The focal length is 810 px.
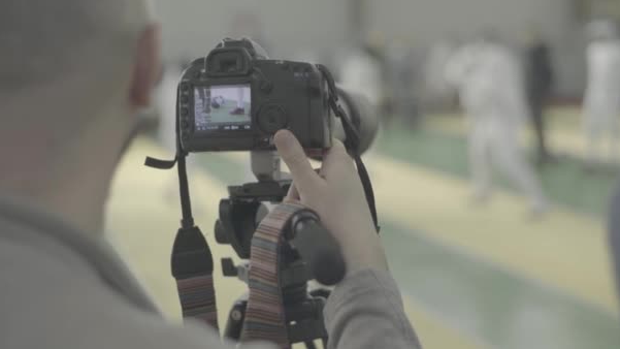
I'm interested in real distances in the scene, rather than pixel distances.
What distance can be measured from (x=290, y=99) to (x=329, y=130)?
69 mm

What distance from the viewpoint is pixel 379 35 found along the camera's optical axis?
15.8 metres

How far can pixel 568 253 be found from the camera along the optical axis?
5.51 metres

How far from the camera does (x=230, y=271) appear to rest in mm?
1345

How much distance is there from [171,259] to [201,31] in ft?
46.0

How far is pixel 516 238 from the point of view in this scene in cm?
600

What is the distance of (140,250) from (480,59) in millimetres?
3783

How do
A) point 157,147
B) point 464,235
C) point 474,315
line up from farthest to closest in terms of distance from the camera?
point 464,235, point 474,315, point 157,147

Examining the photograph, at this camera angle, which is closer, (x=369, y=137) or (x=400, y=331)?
(x=400, y=331)

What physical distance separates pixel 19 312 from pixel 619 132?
39.3 feet

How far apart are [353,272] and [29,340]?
0.42 meters

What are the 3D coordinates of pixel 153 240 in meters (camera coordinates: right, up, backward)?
(-0.92, -0.39, -4.79)

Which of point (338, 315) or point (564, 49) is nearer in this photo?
point (338, 315)

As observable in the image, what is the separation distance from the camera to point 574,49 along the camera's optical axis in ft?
68.4

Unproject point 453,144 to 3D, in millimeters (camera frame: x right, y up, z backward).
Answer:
(2255, 478, -12764)

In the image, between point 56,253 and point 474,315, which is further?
point 474,315

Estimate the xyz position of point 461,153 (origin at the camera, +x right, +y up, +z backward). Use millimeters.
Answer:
(2142, 299, -11467)

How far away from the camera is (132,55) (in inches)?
25.5

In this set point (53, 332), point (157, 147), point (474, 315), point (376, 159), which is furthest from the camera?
point (376, 159)

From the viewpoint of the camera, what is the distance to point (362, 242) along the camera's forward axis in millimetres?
886

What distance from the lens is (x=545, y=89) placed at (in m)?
9.77

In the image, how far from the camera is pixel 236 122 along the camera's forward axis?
1112 mm

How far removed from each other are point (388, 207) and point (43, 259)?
22.3 ft
